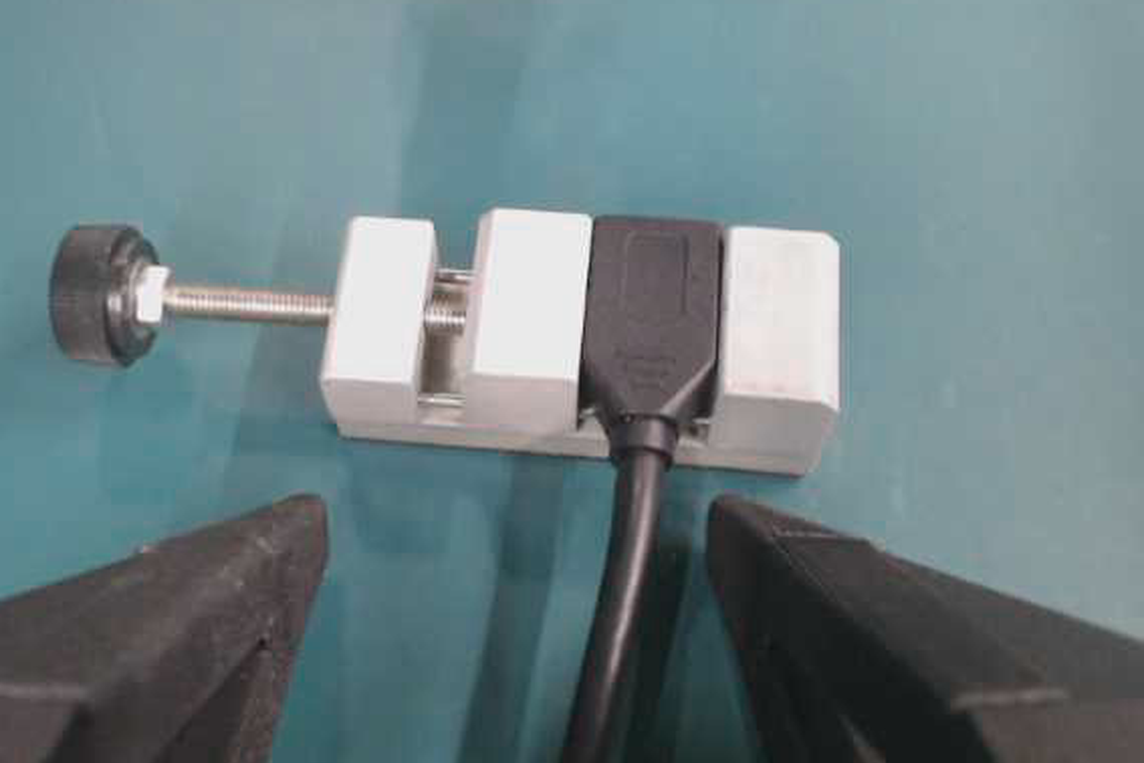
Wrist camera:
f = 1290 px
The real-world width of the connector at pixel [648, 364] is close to 0.6in.
